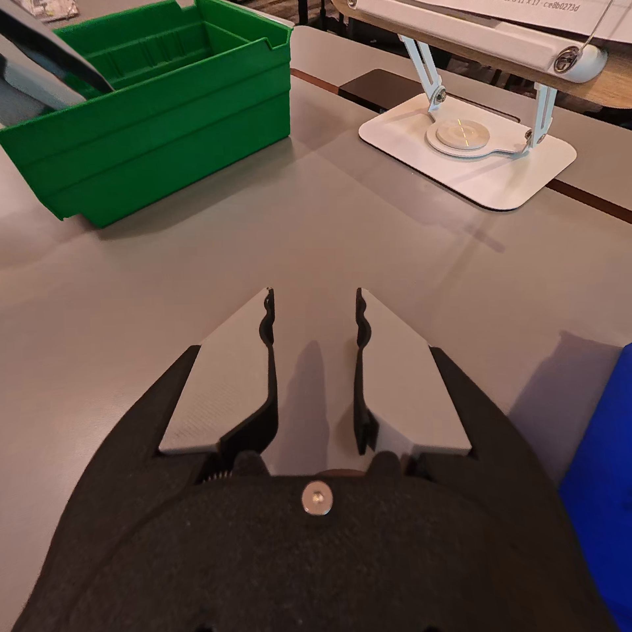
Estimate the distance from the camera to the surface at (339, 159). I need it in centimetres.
33.3 cm

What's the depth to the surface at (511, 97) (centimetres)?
38.7 cm

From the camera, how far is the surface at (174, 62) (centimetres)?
37.5 cm

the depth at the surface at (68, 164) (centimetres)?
23.4 cm

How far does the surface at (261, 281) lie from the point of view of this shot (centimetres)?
24.5 cm

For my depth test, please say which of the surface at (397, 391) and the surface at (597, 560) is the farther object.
the surface at (597, 560)

